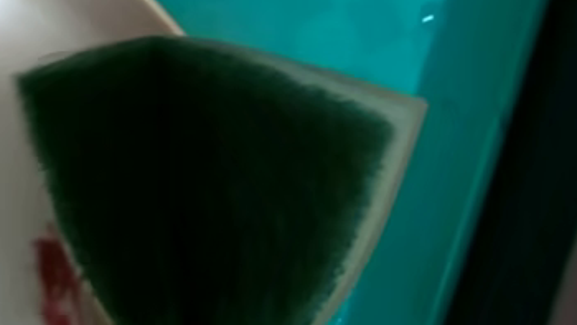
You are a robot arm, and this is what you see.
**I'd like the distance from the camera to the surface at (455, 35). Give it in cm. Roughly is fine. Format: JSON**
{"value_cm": 13}

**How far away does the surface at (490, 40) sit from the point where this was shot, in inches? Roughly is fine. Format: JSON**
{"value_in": 5}

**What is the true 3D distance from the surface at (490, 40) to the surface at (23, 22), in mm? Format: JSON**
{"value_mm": 98}

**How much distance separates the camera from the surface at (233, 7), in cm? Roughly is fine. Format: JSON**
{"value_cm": 11}

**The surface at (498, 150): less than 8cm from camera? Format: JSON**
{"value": false}

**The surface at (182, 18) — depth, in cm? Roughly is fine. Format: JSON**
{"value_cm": 11}

